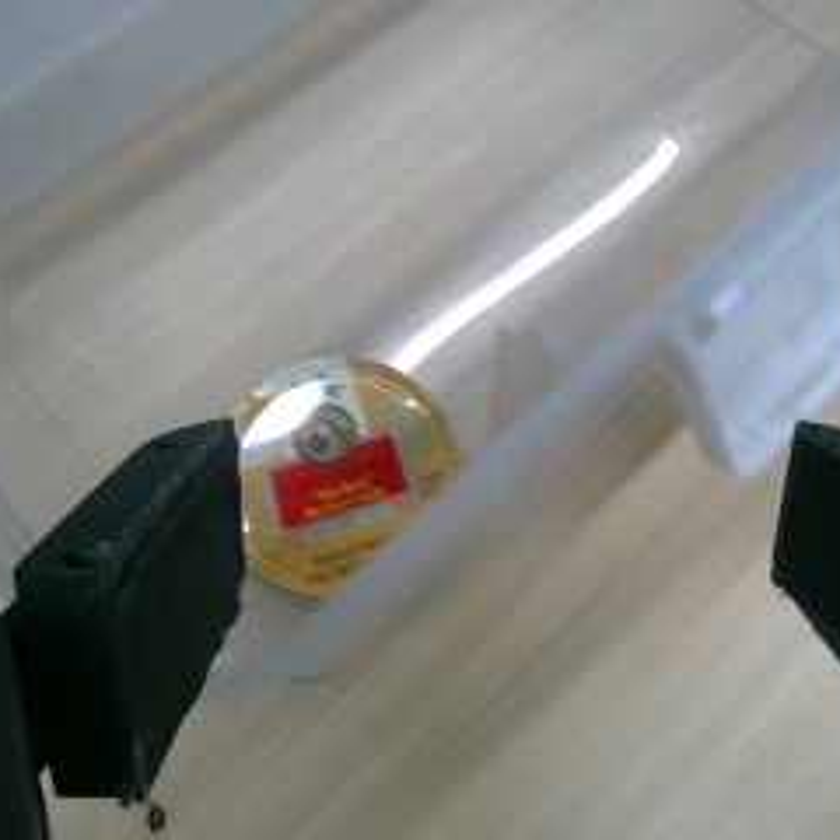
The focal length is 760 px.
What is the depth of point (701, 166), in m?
0.278
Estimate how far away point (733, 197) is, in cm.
27.3
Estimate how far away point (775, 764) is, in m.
0.211
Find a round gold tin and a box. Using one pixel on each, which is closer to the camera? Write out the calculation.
Round gold tin: at (348, 456), depth ≈ 21.6 cm
Box: at (92, 204), depth ≈ 27.7 cm
Comparison: 21.6 < 27.7
Closer: round gold tin
